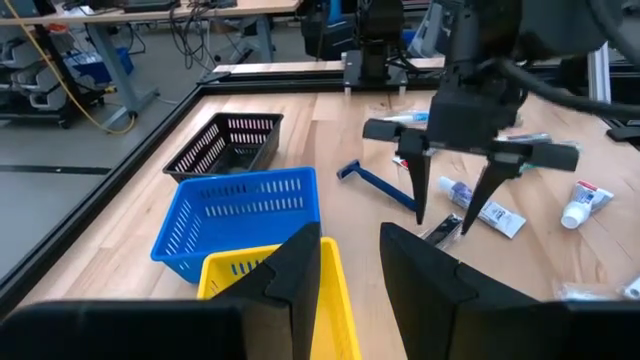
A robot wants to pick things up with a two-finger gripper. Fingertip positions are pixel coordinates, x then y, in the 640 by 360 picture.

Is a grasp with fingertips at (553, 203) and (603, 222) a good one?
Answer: Yes

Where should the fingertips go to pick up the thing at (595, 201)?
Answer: [[552, 198], [609, 225]]

